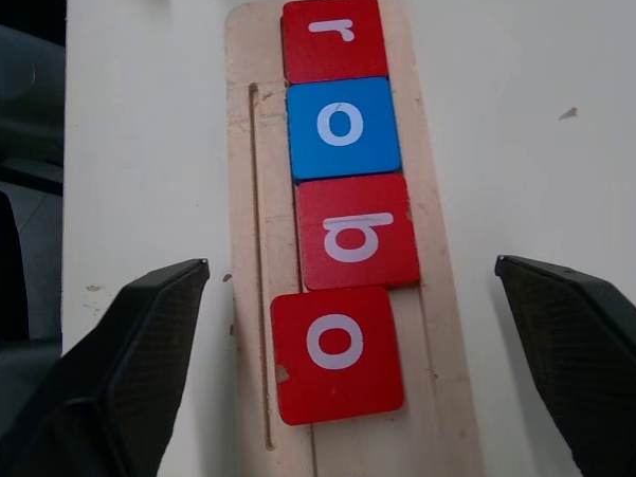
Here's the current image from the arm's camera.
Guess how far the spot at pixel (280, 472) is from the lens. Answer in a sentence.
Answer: The camera is separated from the spot at pixel (280, 472) by 9.9 cm.
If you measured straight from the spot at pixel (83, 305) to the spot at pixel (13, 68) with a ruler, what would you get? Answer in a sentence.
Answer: The spot at pixel (83, 305) and the spot at pixel (13, 68) are 27.8 cm apart.
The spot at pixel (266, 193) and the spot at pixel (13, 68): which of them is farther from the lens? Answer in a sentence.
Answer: Looking at the spot at pixel (266, 193) and the spot at pixel (13, 68), the one further back is the spot at pixel (13, 68).
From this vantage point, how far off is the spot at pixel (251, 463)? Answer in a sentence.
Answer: From the viewpoint of this photo, the spot at pixel (251, 463) is 10.0 cm away.
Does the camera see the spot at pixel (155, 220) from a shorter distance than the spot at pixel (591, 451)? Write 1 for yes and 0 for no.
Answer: 0
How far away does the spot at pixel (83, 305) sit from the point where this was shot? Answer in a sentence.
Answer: The camera depth at the spot at pixel (83, 305) is 12.1 cm.
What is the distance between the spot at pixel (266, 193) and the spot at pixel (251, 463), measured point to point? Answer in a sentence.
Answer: A string stretched from the spot at pixel (266, 193) to the spot at pixel (251, 463) would measure 6.9 cm.
